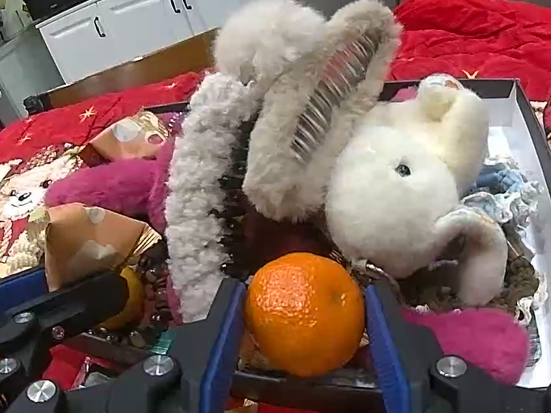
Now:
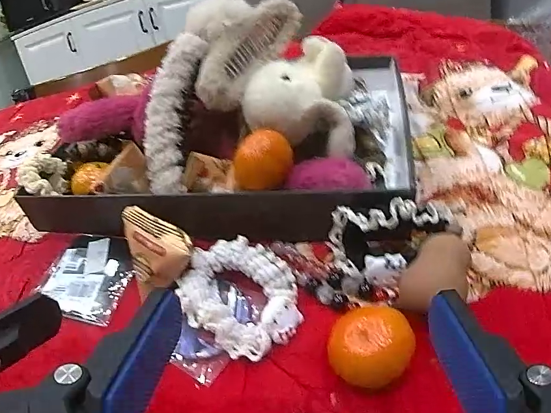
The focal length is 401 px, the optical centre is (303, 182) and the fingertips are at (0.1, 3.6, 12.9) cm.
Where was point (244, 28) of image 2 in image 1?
[317, 62]
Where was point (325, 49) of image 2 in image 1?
[459, 103]
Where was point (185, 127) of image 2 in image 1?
[233, 236]
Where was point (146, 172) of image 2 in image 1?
[178, 317]
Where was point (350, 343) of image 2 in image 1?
out of view
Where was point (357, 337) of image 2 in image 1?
out of view
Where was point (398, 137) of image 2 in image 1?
[548, 238]
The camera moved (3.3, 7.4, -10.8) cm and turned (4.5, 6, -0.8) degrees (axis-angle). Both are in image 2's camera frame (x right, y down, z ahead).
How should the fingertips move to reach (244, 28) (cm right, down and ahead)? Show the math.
In image 1: (317, 62)
Lens distortion: too large to triangulate
Estimated depth ≈ 27.4 cm
Right of the camera ≈ -4.3 cm
Down from the camera ≈ -11.2 cm
Offset = (right, down, depth) - fingertips = (-4.3, -11.2, 27.4) - (0.1, 3.6, 12.9) = (-4.4, -14.8, 14.5) cm
Between the fingers? no
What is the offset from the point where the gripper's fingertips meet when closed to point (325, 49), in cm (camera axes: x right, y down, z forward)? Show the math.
In image 1: (459, 103)
Lens distortion: large, but it has little effect on this depth
With the camera's turn undone = (459, 103) rotated by (-4.5, -6, 0.8) degrees = (412, 139)
Disparity in y = 139 - 49 = 90 px
Pixels from centre = 139 - 182 = -43 px
Depth = (focal length * move down - pixels from centre * move ahead) / disparity = (401 * 7.4 - (-43) * (-10.8)) / 90 = (2967.4 - 464.4) / 90 = 2503 / 90 = 27.8 cm
Right of the camera ≈ 1.6 cm
Down from the camera ≈ -9.6 cm
Offset = (right, down, depth) - fingertips = (1.6, -9.6, 27.8) - (0.1, 3.6, 12.9) = (1.5, -13.2, 14.9) cm
Between the fingers? no
